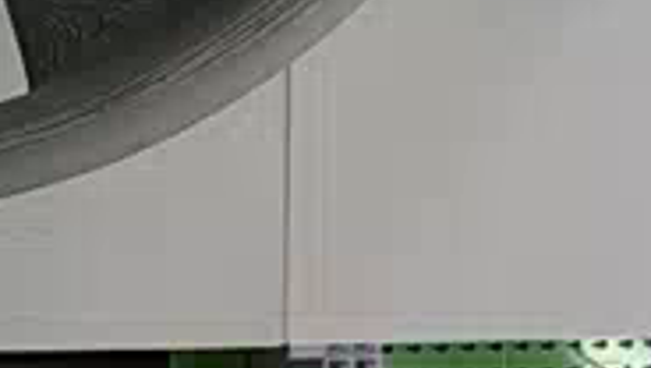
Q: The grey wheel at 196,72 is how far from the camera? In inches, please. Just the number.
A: 4.5
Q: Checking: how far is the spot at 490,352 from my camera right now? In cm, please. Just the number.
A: 140.2
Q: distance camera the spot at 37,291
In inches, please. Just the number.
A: 15.5
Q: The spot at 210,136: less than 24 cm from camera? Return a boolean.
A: False
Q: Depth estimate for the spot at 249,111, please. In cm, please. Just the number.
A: 40.3
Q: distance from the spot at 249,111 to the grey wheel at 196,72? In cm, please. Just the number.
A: 29.2
